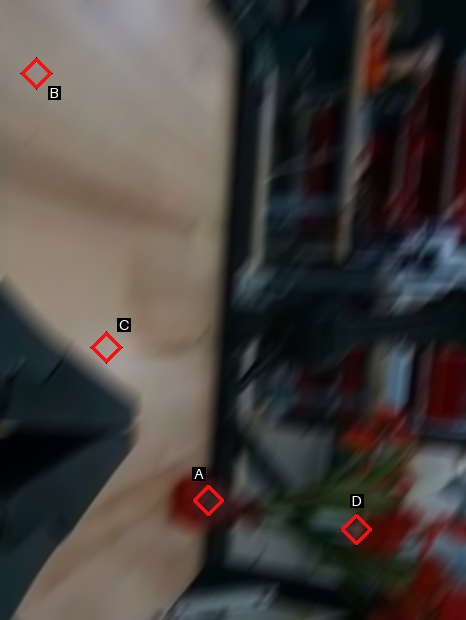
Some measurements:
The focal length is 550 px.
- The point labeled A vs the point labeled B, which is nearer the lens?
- The point labeled B
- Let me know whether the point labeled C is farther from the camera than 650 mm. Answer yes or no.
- No
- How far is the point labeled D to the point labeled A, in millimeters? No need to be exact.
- 198 mm
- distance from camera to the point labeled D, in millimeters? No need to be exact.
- 506 mm
